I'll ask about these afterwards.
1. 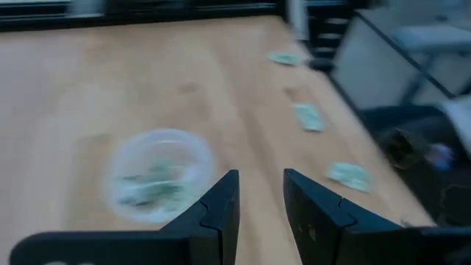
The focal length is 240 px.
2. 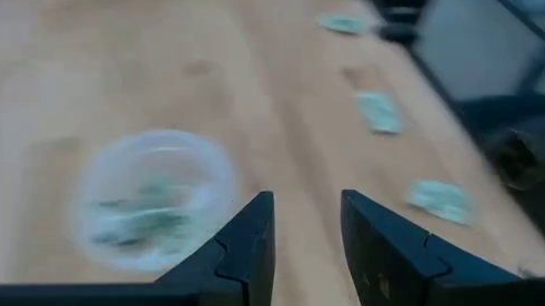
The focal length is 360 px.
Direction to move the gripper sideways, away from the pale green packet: left.
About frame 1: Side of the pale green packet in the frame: right.
